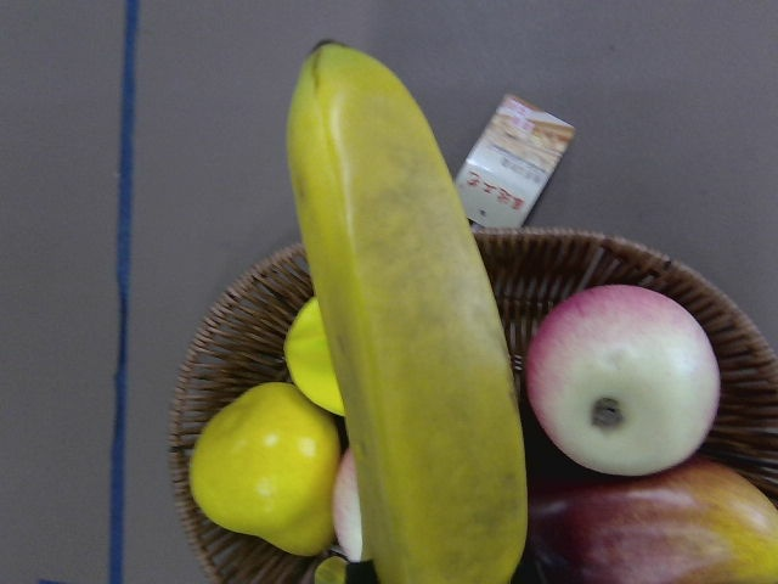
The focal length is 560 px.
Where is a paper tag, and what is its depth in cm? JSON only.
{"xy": [503, 175], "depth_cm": 30.8}
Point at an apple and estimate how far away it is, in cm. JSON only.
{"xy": [623, 368], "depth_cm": 22.5}
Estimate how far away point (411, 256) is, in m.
0.122
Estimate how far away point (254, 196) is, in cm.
34.5
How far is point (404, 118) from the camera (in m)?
0.133
